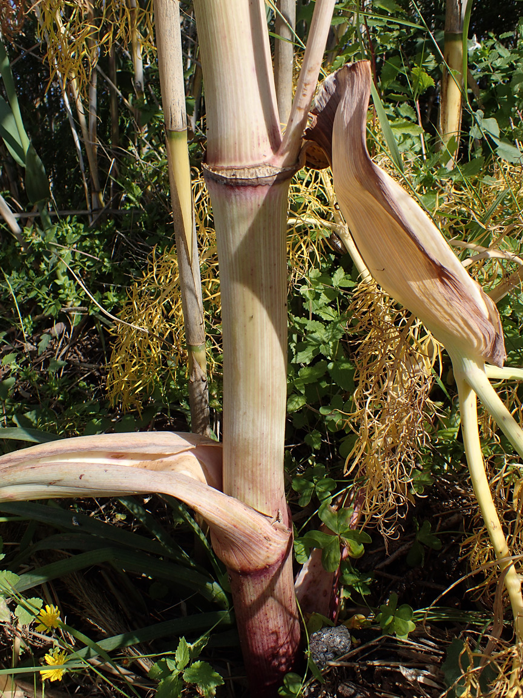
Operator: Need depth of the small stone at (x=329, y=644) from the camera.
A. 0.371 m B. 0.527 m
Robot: B.
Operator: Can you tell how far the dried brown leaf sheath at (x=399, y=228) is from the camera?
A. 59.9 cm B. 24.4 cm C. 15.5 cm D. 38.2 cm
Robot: D.
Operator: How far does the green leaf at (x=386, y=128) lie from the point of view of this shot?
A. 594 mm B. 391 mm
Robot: B.
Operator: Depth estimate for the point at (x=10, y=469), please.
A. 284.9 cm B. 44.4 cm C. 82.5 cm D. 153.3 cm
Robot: B.
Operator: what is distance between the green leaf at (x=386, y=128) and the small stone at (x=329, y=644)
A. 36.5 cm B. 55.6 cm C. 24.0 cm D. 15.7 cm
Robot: A.
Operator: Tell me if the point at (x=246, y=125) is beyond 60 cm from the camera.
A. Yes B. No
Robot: B.
